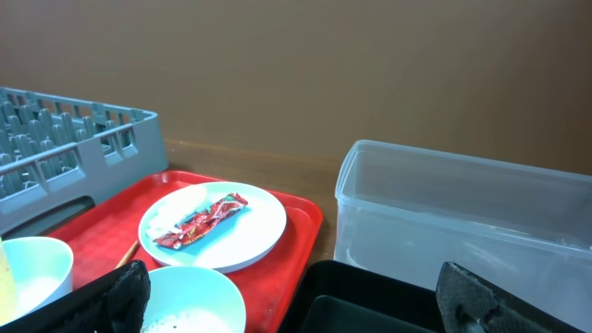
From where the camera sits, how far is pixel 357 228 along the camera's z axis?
309 millimetres

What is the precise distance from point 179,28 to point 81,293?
63.3cm

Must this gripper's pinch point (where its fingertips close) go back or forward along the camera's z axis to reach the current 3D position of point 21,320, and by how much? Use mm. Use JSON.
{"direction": "back", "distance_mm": 36}

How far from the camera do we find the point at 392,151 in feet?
1.387

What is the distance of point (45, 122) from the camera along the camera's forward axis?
61.2cm

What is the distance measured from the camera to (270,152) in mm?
647

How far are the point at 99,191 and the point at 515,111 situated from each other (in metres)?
0.685

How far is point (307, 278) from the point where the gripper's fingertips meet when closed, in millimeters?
214

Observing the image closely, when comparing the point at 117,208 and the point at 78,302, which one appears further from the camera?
the point at 117,208

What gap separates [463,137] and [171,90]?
0.603m

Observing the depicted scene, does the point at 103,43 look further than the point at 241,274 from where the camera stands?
Yes

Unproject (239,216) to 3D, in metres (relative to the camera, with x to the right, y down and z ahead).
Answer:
(-0.076, 0.072, 0.424)

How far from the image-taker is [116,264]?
337 mm

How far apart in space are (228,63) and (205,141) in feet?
0.610

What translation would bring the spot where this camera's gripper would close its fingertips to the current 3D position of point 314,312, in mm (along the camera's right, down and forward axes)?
(22, 110, 201)

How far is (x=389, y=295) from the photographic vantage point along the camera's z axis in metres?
0.293

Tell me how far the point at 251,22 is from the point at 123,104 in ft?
1.218

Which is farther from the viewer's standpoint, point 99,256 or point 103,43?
point 103,43

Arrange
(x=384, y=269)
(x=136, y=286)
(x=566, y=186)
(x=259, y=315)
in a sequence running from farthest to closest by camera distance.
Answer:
1. (x=566, y=186)
2. (x=384, y=269)
3. (x=259, y=315)
4. (x=136, y=286)

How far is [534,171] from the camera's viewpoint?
0.379 meters

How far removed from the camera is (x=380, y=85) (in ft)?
1.812

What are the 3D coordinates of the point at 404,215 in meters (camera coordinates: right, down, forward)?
(0.106, 0.047, 0.284)

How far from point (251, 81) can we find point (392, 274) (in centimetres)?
44.5

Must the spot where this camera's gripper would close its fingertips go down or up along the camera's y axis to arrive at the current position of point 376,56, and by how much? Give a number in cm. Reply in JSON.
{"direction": "up", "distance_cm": 22.9}

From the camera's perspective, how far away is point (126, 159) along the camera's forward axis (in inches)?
18.42

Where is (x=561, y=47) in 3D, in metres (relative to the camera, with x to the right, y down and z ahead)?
(0.419, -0.184, 0.464)

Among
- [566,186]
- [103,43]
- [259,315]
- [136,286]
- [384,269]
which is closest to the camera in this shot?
[136,286]
